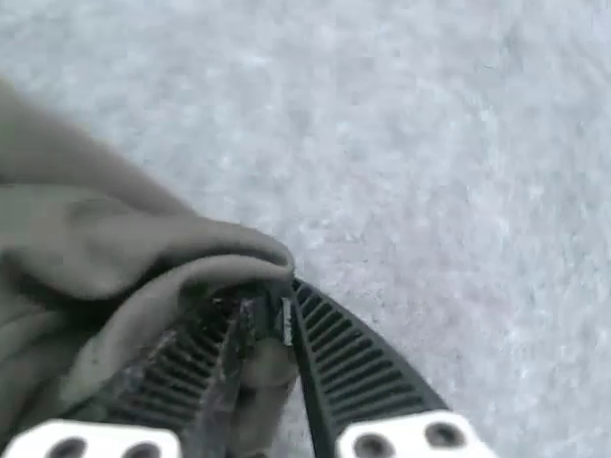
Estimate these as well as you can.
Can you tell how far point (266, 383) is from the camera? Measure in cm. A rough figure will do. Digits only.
13

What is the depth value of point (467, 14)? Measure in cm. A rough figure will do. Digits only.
17

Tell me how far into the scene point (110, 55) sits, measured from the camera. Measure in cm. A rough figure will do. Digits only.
12

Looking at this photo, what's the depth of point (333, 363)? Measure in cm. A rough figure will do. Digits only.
10

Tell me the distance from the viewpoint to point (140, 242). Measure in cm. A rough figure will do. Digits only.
11

